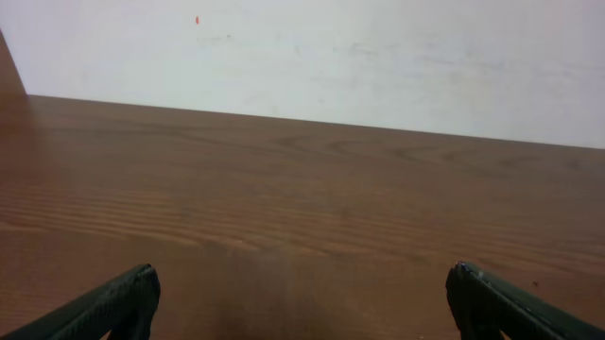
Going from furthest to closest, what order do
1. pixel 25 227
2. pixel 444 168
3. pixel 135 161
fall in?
pixel 444 168
pixel 135 161
pixel 25 227

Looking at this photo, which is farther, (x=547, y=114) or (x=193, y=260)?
(x=547, y=114)

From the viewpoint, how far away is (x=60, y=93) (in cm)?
59.7

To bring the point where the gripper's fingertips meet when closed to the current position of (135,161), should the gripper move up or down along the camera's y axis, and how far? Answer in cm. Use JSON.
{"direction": "up", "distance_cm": 4.8}

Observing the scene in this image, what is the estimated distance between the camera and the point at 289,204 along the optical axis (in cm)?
39.0

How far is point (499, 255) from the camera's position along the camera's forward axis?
1.138 feet

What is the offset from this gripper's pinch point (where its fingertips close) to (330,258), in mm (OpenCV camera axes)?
(27, 58, 226)

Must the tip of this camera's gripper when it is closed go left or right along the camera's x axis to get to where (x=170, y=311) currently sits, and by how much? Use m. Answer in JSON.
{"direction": "left", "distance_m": 0.112}

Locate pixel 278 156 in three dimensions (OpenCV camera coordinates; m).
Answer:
(-0.043, -0.023, 0.489)

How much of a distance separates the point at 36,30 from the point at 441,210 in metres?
0.73

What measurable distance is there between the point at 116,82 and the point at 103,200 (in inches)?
12.65

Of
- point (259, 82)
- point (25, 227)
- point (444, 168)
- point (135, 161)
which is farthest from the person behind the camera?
point (259, 82)

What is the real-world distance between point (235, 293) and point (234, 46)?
42.4 cm

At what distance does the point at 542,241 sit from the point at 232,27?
0.55m

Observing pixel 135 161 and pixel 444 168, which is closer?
pixel 135 161

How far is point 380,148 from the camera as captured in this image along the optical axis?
1.782 ft

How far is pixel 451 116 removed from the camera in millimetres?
601

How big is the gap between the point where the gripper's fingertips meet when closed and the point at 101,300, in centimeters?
5.3

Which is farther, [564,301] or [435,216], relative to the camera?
[435,216]

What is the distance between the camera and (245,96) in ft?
1.92

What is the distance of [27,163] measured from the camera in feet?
1.35

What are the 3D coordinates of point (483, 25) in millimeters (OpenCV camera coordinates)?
(301, -244, 513)

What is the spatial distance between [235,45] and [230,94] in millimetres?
92

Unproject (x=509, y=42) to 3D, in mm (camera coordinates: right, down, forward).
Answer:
(354, -223, 526)

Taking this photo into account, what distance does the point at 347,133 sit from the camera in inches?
22.81

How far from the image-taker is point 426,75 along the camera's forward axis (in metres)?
0.56

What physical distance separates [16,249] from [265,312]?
25.0 cm
